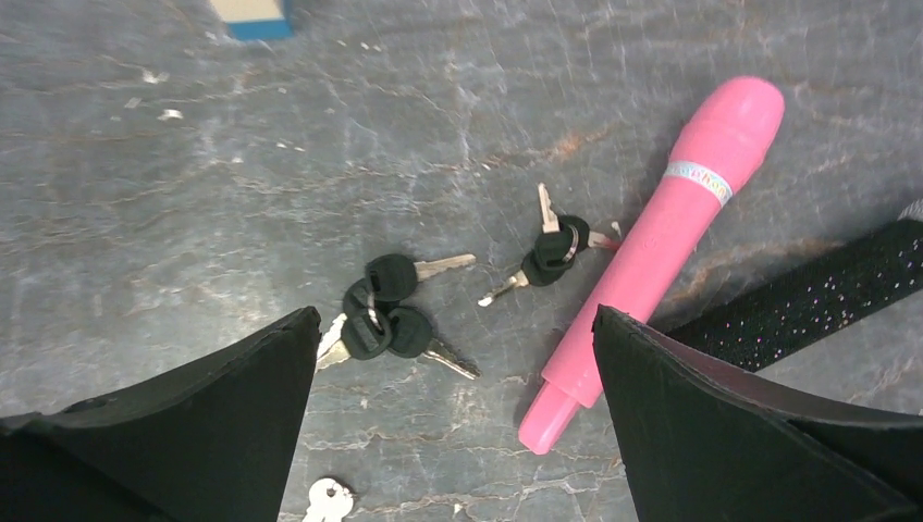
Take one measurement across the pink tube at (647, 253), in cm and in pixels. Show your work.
True size ≈ 23.3 cm
Endpoints: (519, 438), (767, 81)
Size in pixels = √((767 - 519)² + (438 - 81)²) = 435 px
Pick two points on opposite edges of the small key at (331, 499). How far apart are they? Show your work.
True size ≈ 2.4 cm
Endpoints: (309, 499), (353, 499)
Size in pixels = 353 - 309 = 44 px
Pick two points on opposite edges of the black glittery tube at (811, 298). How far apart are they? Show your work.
True size ≈ 3.8 cm
Endpoints: (795, 269), (830, 334)
Size in pixels = √((830 - 795)² + (334 - 269)²) = 74 px
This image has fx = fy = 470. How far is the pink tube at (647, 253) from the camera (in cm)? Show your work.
Depth = focal length · true size / size in pixels = 470 · 23.3 / 435 = 25.2 cm
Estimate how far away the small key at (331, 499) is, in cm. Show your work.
Depth = focal length · true size / size in pixels = 470 · 2.4 / 44 = 25.6 cm
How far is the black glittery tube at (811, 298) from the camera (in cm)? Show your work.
Depth = focal length · true size / size in pixels = 470 · 3.8 / 74 = 24.1 cm
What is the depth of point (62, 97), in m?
0.26
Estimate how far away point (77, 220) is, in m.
0.26
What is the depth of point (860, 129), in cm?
29.6
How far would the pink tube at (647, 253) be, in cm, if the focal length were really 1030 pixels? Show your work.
Depth = focal length · true size / size in pixels = 1030 · 23.3 / 435 = 55.2 cm
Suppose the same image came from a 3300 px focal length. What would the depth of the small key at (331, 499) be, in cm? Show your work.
Depth = focal length · true size / size in pixels = 3300 · 2.4 / 44 = 180.0 cm
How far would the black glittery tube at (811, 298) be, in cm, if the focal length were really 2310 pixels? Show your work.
Depth = focal length · true size / size in pixels = 2310 · 3.8 / 74 = 118.6 cm
